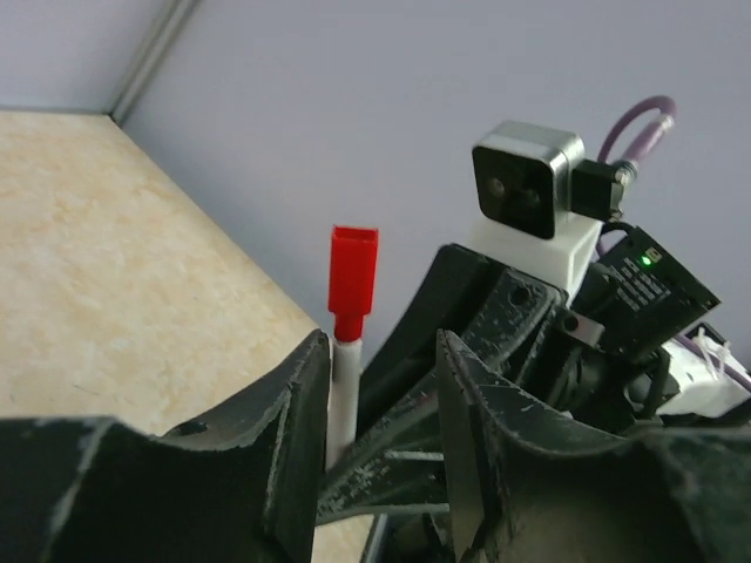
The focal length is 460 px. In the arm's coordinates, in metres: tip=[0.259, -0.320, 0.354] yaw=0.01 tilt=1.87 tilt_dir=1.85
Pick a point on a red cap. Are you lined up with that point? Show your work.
Red cap: pixel (353, 243)
Spot straight below the gripper: below the image
Offset right in the image ≈ -0.031 m
Offset up in the image ≈ -0.014 m (as if seen from straight overhead; perspective puts the point's pixel above the landing spot)
Image right, in the arm's axes = (cos(yaw), sin(yaw)) = (cos(0.01), sin(0.01)) = (1.000, 0.010)
Image up, in the arm's axes = (-sin(yaw), cos(yaw)) = (-0.010, 1.000)
Move = offset right * image right + offset up * image up = -0.031 * (1.000, 0.010) + (-0.014) * (-0.010, 1.000) = (-0.031, -0.014) m
New position = tip + move = (0.259, -0.320) + (-0.031, -0.014) = (0.228, -0.334) m
Distance to move = sqrt((-0.031)^2 + (-0.014)^2) = 0.034 m
Lined up (within 0.02 m)? 0.034 >= 0.02, so no
